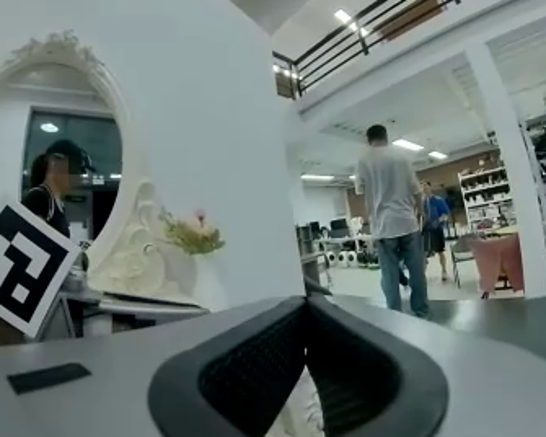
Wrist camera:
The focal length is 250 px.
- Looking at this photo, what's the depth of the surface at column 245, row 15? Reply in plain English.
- The surface at column 245, row 15 has a depth from the camera of 101.1 cm.
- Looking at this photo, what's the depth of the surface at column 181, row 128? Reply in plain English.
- The surface at column 181, row 128 has a depth from the camera of 75.3 cm.
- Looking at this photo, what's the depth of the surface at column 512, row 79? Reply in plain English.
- The surface at column 512, row 79 has a depth from the camera of 198.3 cm.
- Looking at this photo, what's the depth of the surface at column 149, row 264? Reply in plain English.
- The surface at column 149, row 264 has a depth from the camera of 65.2 cm.
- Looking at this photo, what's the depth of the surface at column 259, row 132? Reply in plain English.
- The surface at column 259, row 132 has a depth from the camera of 99.3 cm.
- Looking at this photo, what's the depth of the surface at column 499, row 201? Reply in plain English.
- The surface at column 499, row 201 has a depth from the camera of 395.6 cm.
